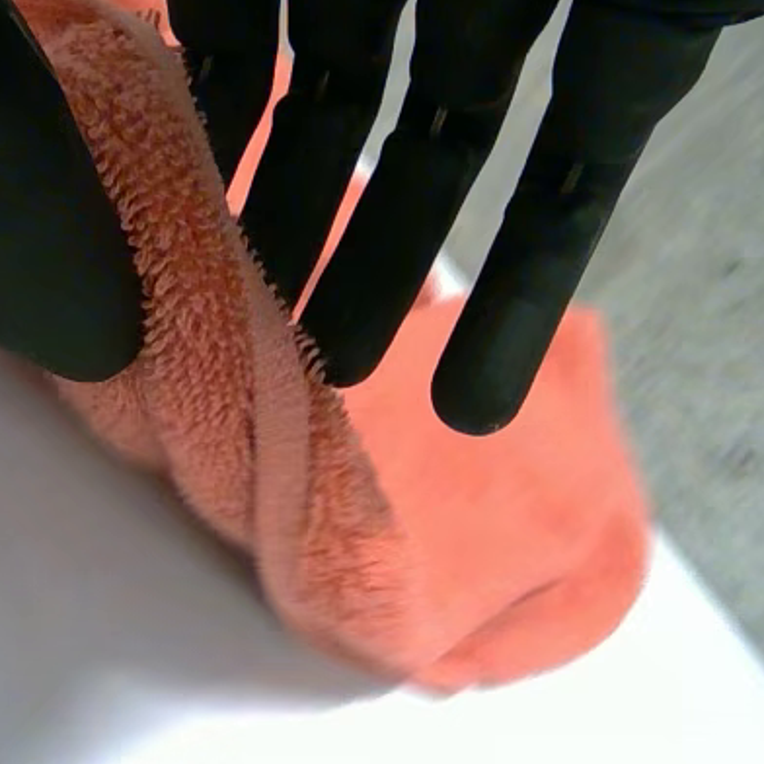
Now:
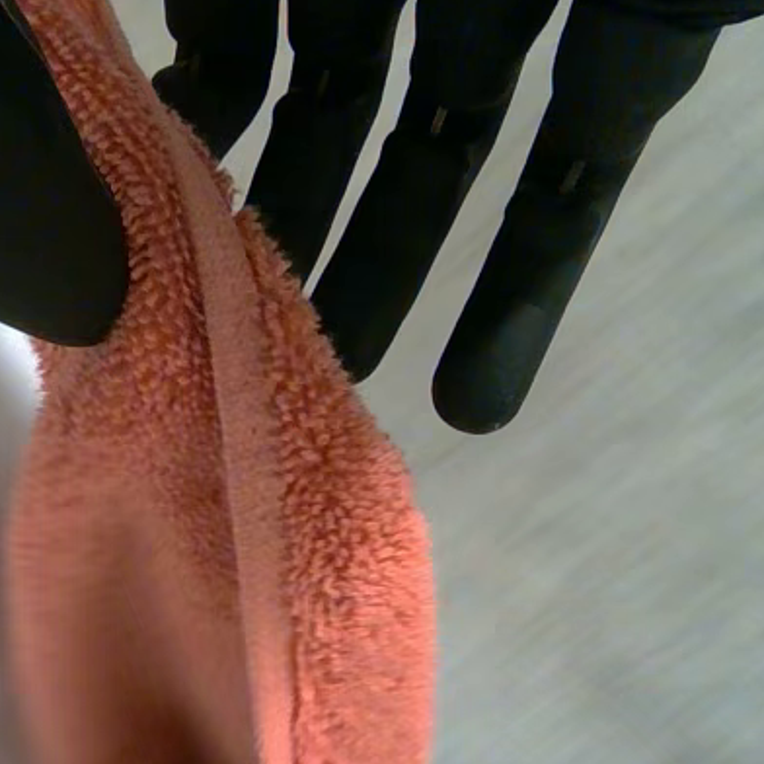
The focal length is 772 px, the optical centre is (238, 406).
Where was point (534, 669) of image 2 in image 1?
out of view
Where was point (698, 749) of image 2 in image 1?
out of view
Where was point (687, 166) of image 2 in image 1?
out of view
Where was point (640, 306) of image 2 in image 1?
out of view
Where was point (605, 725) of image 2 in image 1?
out of view
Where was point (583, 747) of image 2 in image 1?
out of view
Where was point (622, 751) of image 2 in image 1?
out of view
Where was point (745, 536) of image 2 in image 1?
out of view
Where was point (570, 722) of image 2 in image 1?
out of view
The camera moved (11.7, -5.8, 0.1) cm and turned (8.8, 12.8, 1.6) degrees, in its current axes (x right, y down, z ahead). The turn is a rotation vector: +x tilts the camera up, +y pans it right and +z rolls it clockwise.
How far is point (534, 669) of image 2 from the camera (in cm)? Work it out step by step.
Match in image 1: out of view, so can't triangulate
Estimated depth ≈ 53.8 cm
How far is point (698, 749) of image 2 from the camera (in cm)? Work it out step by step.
Match in image 1: out of view, so can't triangulate
Estimated depth ≈ 49.9 cm
